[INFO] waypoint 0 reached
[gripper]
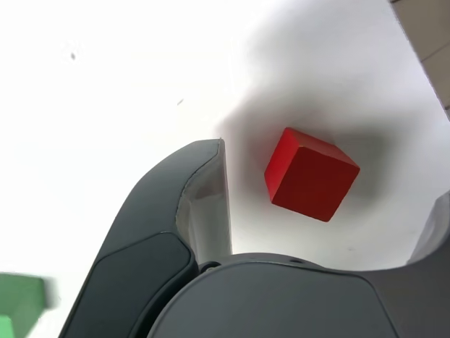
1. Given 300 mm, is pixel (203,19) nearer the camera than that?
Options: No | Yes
Yes
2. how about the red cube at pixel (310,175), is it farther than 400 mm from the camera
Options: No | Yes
No
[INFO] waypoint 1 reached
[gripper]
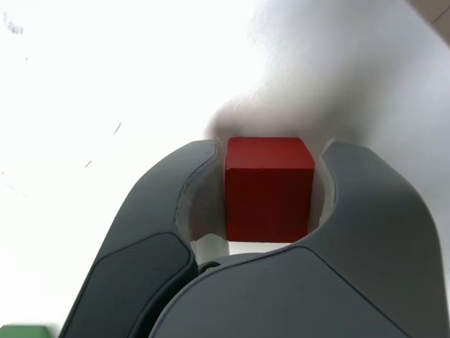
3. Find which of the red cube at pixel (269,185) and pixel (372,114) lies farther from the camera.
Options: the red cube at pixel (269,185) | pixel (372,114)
pixel (372,114)
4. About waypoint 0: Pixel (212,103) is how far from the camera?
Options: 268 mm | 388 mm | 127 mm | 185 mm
185 mm
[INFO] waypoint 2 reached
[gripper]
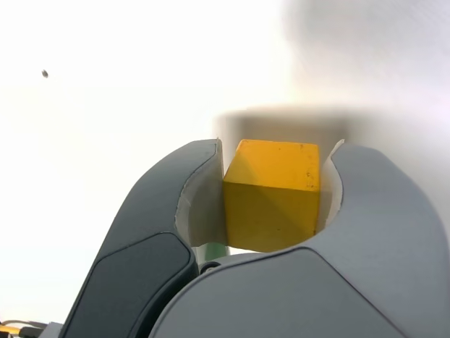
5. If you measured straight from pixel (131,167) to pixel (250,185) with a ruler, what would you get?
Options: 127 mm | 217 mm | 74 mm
127 mm
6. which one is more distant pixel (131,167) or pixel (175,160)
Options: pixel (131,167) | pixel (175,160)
pixel (131,167)
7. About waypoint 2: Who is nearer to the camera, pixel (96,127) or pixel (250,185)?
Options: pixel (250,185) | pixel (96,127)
pixel (250,185)
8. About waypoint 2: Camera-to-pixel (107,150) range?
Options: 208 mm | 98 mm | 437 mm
208 mm
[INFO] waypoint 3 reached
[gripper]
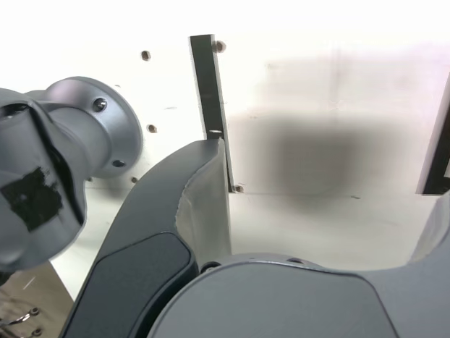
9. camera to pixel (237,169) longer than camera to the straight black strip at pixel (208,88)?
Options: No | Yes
Yes
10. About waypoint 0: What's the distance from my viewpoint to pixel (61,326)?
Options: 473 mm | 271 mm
271 mm
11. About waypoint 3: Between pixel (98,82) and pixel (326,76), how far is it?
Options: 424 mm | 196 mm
196 mm
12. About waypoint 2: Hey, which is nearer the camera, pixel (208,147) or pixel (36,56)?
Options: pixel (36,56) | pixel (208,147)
pixel (208,147)
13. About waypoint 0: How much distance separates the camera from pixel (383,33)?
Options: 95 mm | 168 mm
168 mm
